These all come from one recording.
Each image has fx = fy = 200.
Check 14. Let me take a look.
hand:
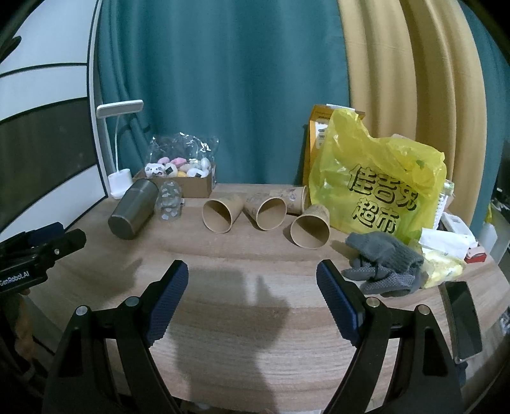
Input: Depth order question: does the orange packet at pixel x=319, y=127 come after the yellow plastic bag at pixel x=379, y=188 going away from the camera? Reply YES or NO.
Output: YES
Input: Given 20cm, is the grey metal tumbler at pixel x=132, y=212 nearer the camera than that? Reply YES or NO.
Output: NO
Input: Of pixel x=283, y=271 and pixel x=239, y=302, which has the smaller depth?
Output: pixel x=239, y=302
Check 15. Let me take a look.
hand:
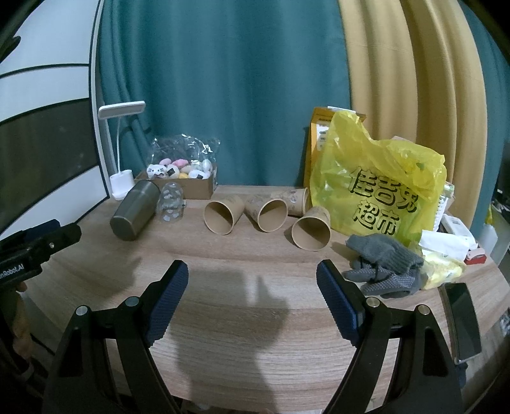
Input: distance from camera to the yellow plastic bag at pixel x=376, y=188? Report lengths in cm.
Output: 34.8
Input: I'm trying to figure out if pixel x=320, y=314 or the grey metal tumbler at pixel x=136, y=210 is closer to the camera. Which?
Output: pixel x=320, y=314
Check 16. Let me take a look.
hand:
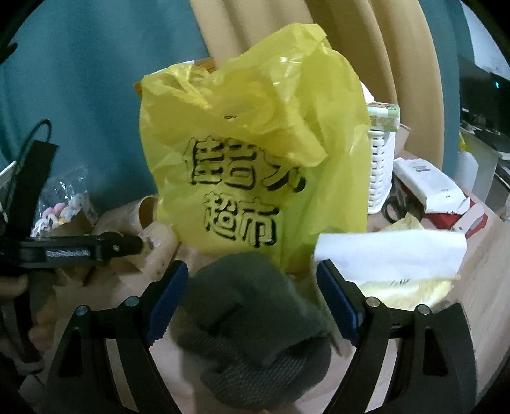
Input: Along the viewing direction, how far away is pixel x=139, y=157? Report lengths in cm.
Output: 40.1
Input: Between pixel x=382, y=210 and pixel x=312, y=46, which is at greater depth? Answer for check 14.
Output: pixel x=312, y=46
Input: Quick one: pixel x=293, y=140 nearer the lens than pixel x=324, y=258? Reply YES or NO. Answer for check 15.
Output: NO
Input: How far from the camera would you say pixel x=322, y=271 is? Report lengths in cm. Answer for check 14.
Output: 10.3
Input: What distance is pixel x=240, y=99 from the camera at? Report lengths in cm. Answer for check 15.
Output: 51.6
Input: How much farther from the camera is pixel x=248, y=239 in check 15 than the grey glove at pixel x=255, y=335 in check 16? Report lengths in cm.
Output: 27.9
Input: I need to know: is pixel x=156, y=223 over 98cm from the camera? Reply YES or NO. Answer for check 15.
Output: NO
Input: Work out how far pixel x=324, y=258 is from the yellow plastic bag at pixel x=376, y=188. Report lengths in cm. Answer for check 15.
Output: 18.6
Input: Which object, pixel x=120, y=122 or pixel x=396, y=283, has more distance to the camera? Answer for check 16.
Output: pixel x=120, y=122
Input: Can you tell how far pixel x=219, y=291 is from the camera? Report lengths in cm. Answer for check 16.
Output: 14.2
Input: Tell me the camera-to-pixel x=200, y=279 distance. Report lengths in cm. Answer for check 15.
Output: 29.5
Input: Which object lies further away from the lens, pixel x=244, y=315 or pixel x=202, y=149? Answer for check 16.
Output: pixel x=202, y=149
